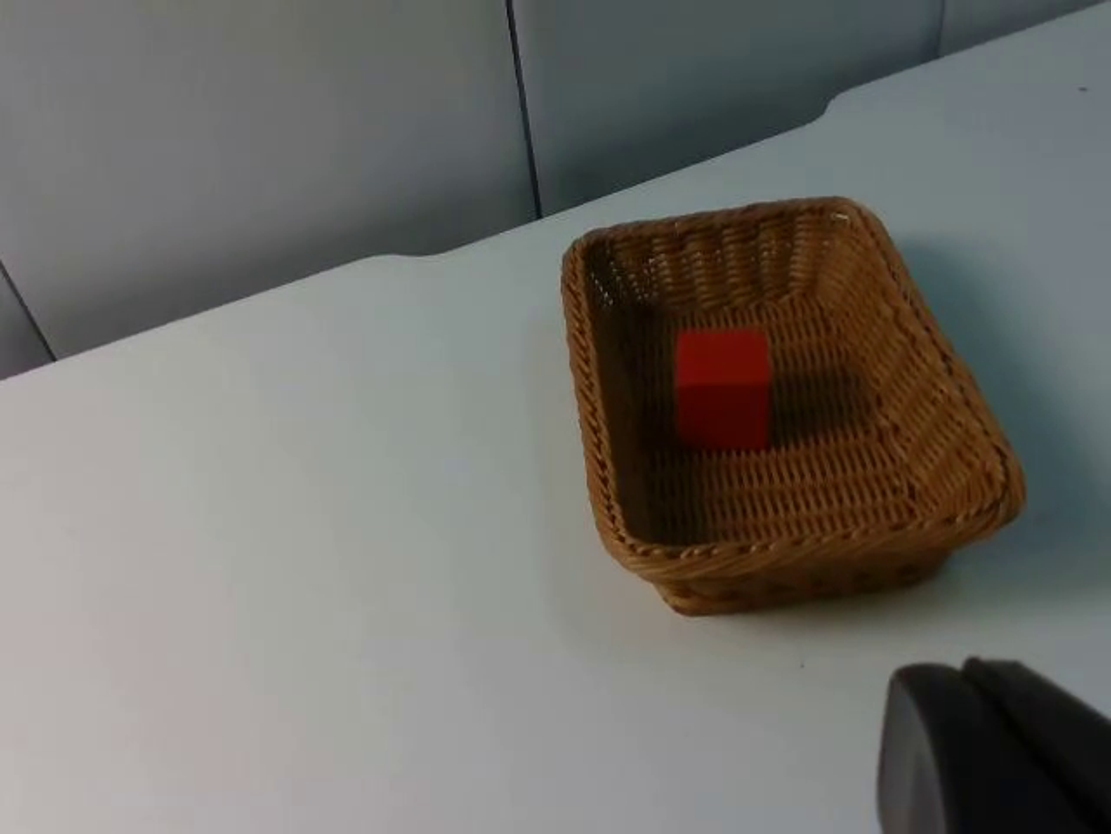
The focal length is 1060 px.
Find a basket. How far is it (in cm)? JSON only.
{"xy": [799, 544], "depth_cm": 48.4}
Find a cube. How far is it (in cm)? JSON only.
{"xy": [721, 388], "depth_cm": 58.1}
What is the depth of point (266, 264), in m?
0.824
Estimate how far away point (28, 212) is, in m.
0.730
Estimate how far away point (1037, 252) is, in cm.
74.0
